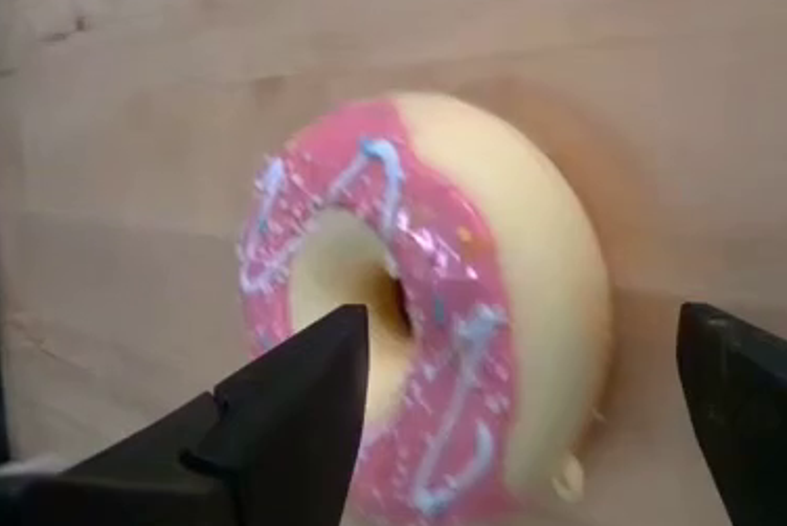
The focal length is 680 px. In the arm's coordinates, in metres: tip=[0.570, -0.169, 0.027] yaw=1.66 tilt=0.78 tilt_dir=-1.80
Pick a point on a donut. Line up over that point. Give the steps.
Donut: at (417, 221)
Where the gripper would land: (529, 330)
Error right in the image ≈ -0.018 m
Error up in the image ≈ 0.017 m
Image right, in the arm's axes = (cos(yaw), sin(yaw)) = (cos(1.66), sin(1.66)) = (-0.089, 0.996)
Image up, in the arm's axes = (-sin(yaw), cos(yaw)) = (-0.996, -0.089)
Move = error right × image right + error up × image up = -0.018 × (-0.089, 0.996) + 0.017 × (-0.996, -0.089) = (-0.015, -0.019) m
New position = tip + move = (0.570, -0.169) + (-0.015, -0.019) = (0.555, -0.188) m
Length of the move = √((-0.015)² + (-0.019)²) = 0.024 m
Lined up already (within 0.02 m)? 0.024 ≥ 0.02, so no
